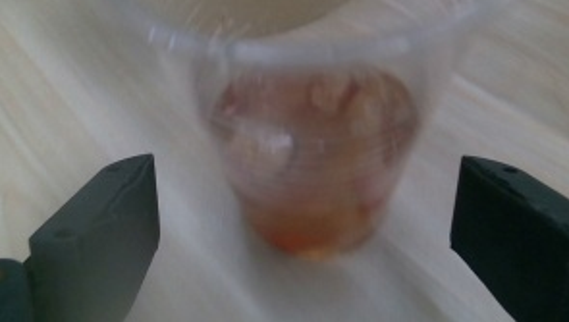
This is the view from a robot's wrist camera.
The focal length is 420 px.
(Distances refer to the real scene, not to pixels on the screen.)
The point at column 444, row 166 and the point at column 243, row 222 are 7.4 cm apart.
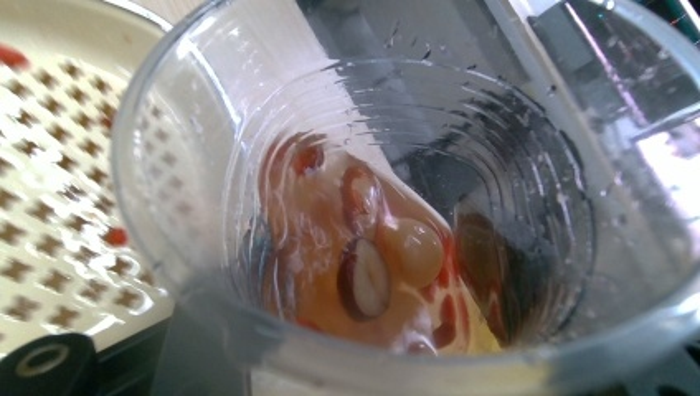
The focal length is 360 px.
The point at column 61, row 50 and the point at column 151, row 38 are 3.5 cm apart.
